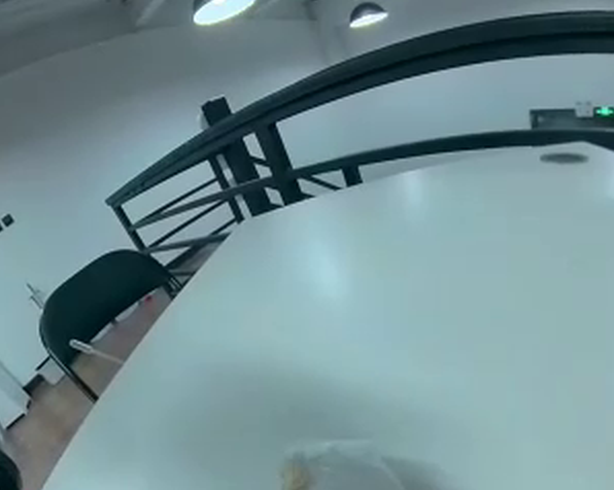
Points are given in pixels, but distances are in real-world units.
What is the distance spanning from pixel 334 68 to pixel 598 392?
31.75 inches

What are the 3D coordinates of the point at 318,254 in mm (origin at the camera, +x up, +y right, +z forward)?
(-9, 11, 312)

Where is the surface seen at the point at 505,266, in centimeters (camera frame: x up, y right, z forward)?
(-0.8, 13.2, 19.1)

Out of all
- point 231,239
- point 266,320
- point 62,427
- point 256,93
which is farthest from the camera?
point 256,93

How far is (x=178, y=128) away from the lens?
3633mm

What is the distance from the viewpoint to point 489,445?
8.9cm

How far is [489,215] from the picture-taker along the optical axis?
0.269 m

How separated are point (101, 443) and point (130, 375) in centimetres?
7.2

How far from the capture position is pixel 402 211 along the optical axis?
34.5 centimetres

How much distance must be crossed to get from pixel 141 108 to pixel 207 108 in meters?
1.437

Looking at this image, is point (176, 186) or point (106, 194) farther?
point (176, 186)

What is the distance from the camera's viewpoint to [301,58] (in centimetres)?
500.3

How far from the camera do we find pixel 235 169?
102.69 inches

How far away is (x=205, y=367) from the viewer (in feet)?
0.661

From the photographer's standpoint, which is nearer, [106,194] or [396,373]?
[396,373]

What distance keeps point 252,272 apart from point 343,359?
0.190 m

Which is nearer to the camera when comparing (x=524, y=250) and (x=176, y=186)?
(x=524, y=250)

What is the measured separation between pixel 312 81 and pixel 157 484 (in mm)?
858

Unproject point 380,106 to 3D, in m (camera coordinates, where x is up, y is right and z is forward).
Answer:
(2.121, 1.064, 4.755)

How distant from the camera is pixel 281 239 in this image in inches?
15.65

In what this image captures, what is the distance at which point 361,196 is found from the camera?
17.80 inches

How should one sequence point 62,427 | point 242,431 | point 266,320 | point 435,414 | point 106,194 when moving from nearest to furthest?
point 435,414
point 242,431
point 266,320
point 62,427
point 106,194

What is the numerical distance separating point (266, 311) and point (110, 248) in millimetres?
3453
